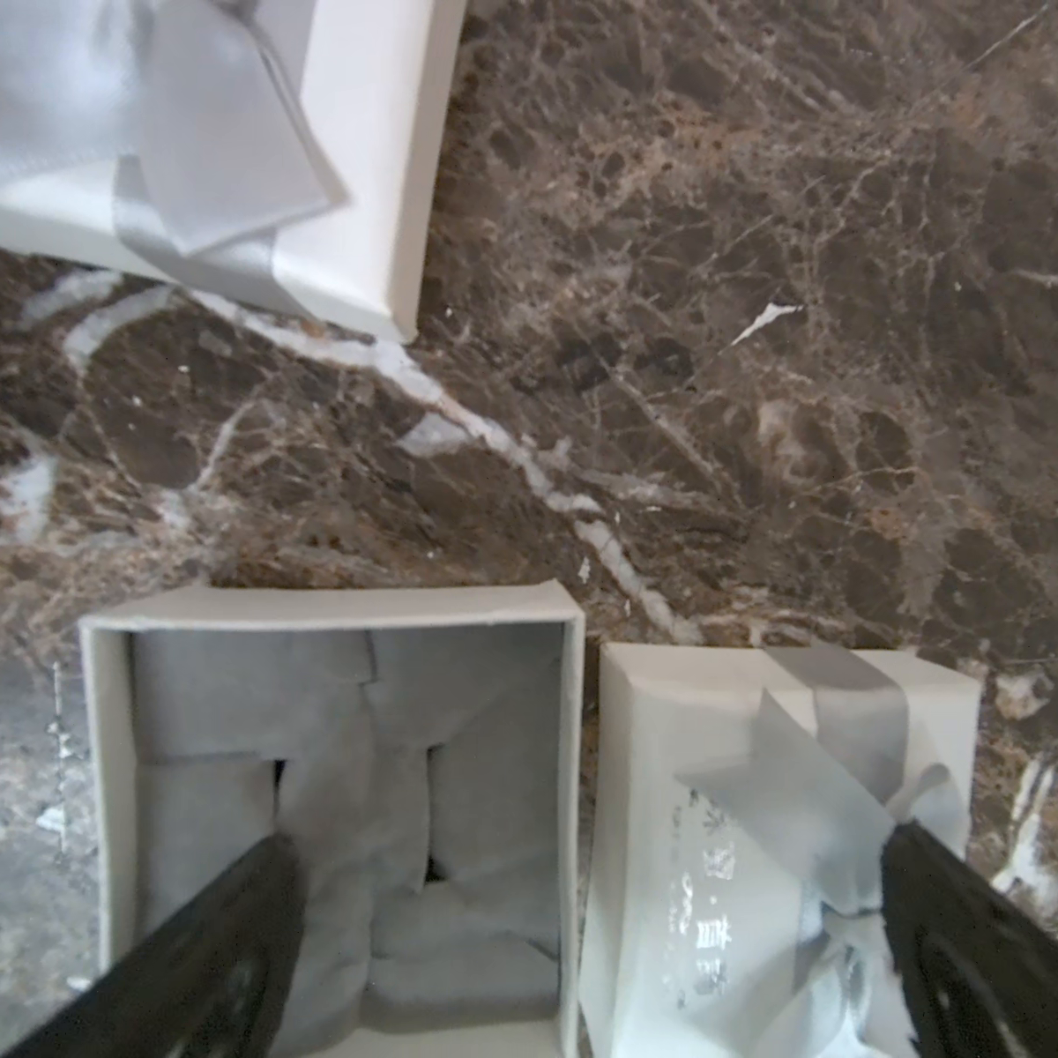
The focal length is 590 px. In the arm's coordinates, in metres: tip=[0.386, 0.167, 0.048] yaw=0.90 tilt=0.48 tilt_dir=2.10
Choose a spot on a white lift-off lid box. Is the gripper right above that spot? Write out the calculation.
White lift-off lid box: pixel (117, 769)
Spot straight below the gripper: (579, 825)
Gap right in the picture ≈ -0.070 m
Gap up in the picture ≈ 0.017 m
Picture right, in the arm's axes = (cos(yaw), sin(yaw)) = (cos(0.90), sin(0.90)) = (0.622, 0.783)
Picture up, in the arm's axes = (-sin(yaw), cos(yaw)) = (-0.783, 0.622)
Move = gap right × picture right + gap up × picture up = -0.070 × (0.622, 0.783) + 0.017 × (-0.783, 0.622) = (-0.057, -0.044) m
Target = tip + move = (0.386, 0.167) + (-0.057, -0.044) = (0.329, 0.123) m
Distance to move = √((-0.057)² + (-0.044)²) = 0.072 m
Lined up (within 0.02 m)? 0.072 ≥ 0.02, so no
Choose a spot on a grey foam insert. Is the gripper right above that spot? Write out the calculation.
Grey foam insert: pixel (229, 692)
Spot straight below the gripper: (579, 825)
Gap right in the picture ≈ -0.055 m
Gap up in the picture ≈ 0.027 m
Picture right, in the arm's axes = (cos(yaw), sin(yaw)) = (cos(0.90), sin(0.90)) = (0.622, 0.783)
Picture up, in the arm's axes = (-sin(yaw), cos(yaw)) = (-0.783, 0.622)
Move = gap right × picture right + gap up × picture up = -0.055 × (0.622, 0.783) + 0.027 × (-0.783, 0.622) = (-0.055, -0.026) m
Target = tip + move = (0.386, 0.167) + (-0.055, -0.026) = (0.331, 0.141) m
Distance to move = √((-0.055)² + (-0.026)²) = 0.061 m
Lined up (within 0.02 m)? 0.061 ≥ 0.02, so no
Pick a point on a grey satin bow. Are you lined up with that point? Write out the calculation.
Grey satin bow: pixel (53, 82)
Spot straight below the gripper: (579, 825)
Gap right in the picture ≈ -0.070 m
Gap up in the picture ≈ 0.103 m
Picture right, in the arm's axes = (cos(yaw), sin(yaw)) = (cos(0.90), sin(0.90)) = (0.622, 0.783)
Picture up, in the arm's axes = (-sin(yaw), cos(yaw)) = (-0.783, 0.622)
Move = gap right × picture right + gap up × picture up = -0.070 × (0.622, 0.783) + 0.103 × (-0.783, 0.622) = (-0.124, 0.009) m
Target = tip + move = (0.386, 0.167) + (-0.124, 0.009) = (0.262, 0.176) m
Distance to move = √((-0.124)² + 0.009²) = 0.124 m
Lined up (within 0.02 m)? 0.124 ≥ 0.02, so no
